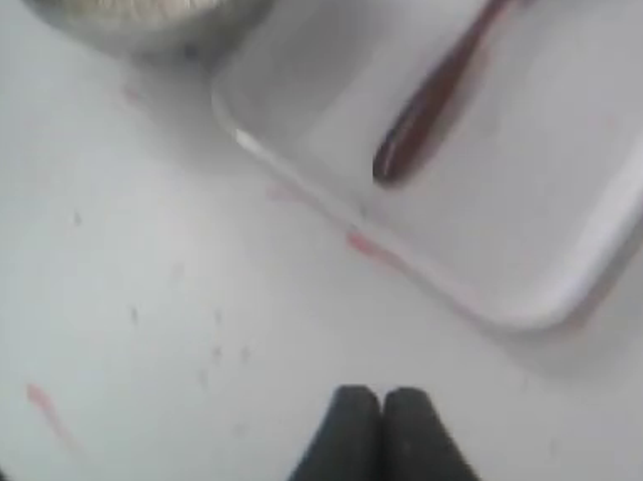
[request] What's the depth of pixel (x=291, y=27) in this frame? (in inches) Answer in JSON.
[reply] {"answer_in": 16.9}
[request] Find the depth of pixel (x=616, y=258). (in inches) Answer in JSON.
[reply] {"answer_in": 14.4}
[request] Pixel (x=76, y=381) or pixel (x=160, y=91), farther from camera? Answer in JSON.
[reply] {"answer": "pixel (x=160, y=91)"}
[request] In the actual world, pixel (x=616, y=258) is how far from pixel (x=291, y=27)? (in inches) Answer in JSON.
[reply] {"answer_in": 7.9}
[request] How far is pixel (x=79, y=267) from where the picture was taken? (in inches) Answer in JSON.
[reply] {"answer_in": 15.6}
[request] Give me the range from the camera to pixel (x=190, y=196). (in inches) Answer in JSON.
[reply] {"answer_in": 15.8}
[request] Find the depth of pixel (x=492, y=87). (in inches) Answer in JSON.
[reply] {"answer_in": 16.0}
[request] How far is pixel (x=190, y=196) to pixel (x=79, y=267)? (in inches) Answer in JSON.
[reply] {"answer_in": 2.4}
